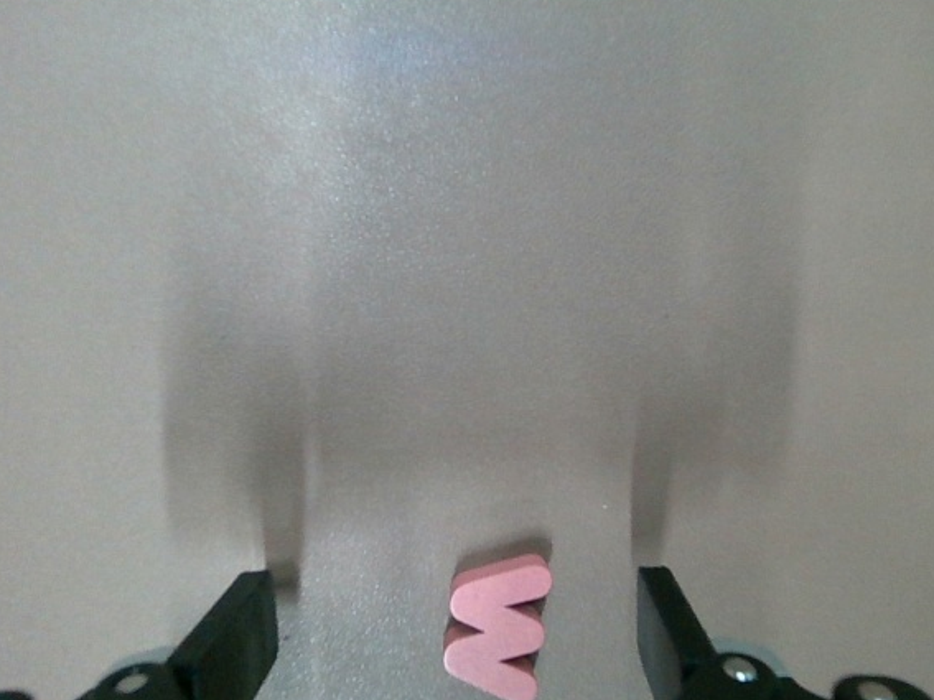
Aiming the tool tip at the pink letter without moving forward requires 11 mm to the right and 6 mm down.
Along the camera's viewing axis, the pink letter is 152 mm out.
